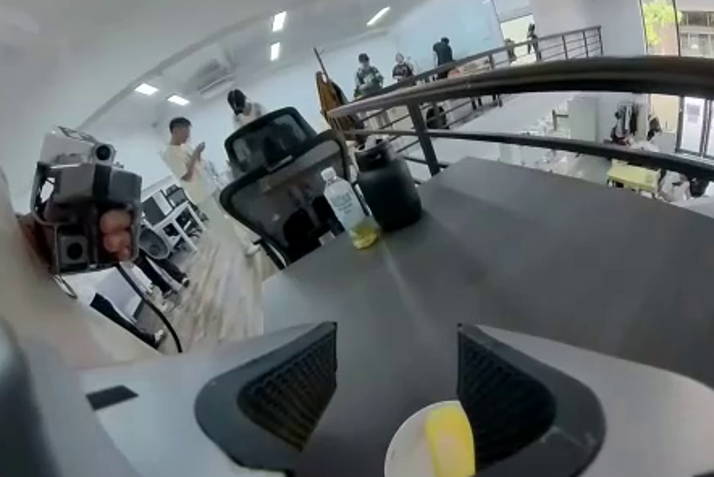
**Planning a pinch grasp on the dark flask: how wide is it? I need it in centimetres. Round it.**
12 centimetres

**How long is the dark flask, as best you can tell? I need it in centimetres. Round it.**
21 centimetres

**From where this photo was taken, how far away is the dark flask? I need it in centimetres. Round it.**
55 centimetres

